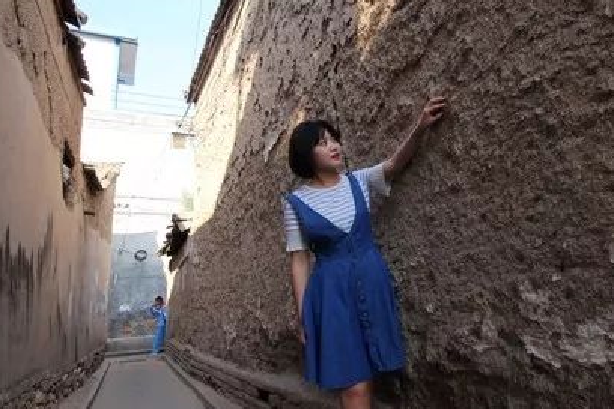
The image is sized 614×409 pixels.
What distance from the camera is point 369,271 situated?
8.10 feet

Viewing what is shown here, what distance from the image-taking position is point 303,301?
257 cm

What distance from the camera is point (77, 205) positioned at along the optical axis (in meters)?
9.30

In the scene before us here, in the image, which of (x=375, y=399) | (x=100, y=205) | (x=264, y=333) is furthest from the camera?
(x=100, y=205)

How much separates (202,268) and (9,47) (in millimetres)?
5940

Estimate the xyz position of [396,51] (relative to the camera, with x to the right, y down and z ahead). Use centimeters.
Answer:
(45, -75, 288)

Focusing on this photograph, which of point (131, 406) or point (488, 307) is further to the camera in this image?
point (131, 406)

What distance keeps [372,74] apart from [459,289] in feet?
4.56

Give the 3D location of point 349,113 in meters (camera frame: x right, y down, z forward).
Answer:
(0.27, -0.53, 3.51)

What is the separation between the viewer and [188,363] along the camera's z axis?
34.5 ft

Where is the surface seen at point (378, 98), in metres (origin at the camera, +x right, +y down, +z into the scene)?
(0.39, -0.55, 3.09)

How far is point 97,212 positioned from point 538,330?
11408 mm

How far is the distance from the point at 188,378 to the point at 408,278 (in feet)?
25.0

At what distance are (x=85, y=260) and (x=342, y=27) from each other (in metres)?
7.84

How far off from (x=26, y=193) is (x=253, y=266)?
6.35ft

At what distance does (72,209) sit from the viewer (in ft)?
28.7

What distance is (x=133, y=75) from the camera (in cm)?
2020

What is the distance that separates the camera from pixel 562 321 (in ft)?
5.72

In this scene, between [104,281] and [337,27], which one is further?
[104,281]

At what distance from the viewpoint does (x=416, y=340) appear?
2.56m

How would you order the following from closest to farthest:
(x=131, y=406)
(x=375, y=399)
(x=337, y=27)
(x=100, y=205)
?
1. (x=375, y=399)
2. (x=337, y=27)
3. (x=131, y=406)
4. (x=100, y=205)

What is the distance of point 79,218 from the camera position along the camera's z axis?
9.50 meters

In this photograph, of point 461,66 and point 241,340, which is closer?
point 461,66
